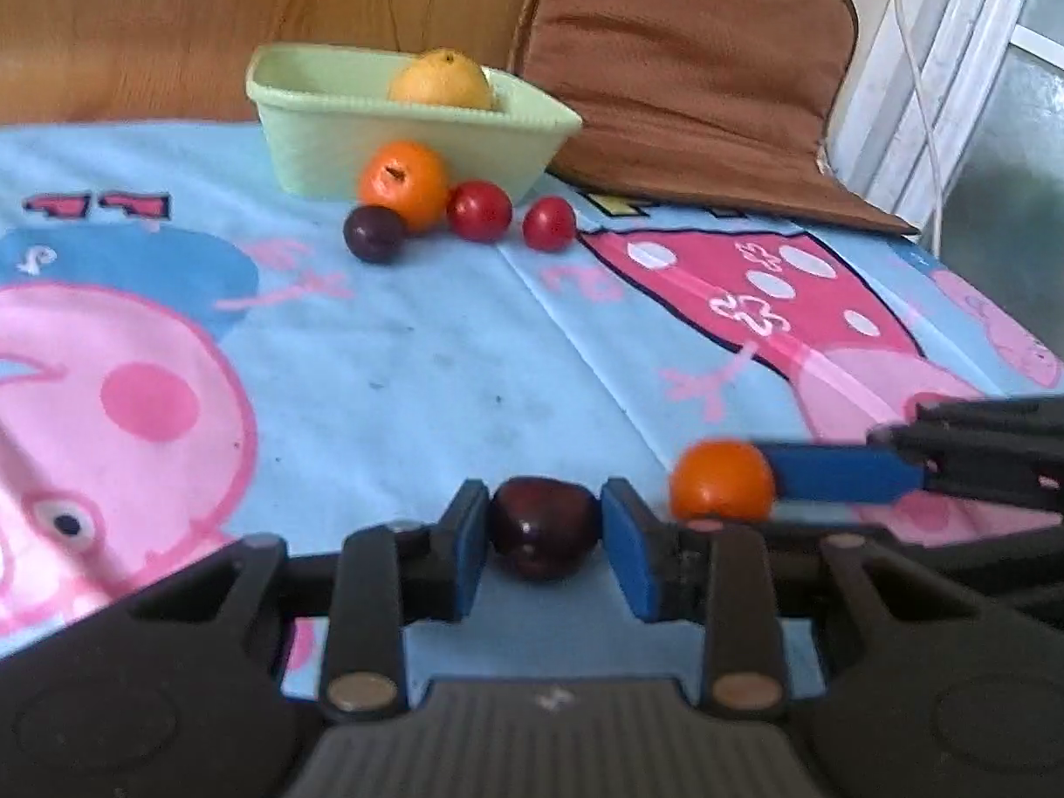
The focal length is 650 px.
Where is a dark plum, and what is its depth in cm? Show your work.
Pixel: (545, 524)
Edges: (544, 478), (544, 580)
Span in the image = 580 − 478 = 102 px
True span ≈ 2.5 cm
Depth = focal length × true span ÷ span in the image = 650 × 2.5 ÷ 102 = 15.9 cm
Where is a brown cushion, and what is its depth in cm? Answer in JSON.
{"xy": [700, 51], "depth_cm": 51.5}
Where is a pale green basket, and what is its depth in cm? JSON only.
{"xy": [326, 110], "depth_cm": 25.6}
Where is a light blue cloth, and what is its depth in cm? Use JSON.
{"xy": [69, 406], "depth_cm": 14.8}
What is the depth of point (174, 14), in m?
0.343
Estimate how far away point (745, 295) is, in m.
0.319
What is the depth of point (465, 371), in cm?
21.4
